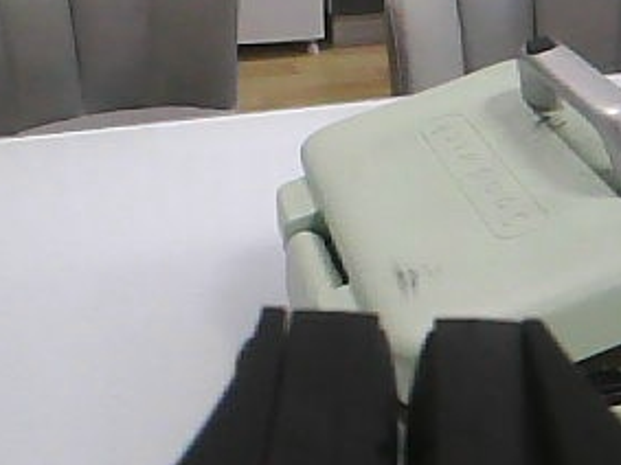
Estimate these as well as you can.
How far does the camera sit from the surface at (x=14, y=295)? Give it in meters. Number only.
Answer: 0.705
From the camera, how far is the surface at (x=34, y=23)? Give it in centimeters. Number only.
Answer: 172.7
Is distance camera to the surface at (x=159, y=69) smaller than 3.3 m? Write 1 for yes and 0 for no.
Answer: 1
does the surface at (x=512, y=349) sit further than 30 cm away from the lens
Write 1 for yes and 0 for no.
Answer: 0
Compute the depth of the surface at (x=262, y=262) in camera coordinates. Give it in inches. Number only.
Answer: 28.7
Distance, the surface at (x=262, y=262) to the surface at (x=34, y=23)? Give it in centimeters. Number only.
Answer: 113.2
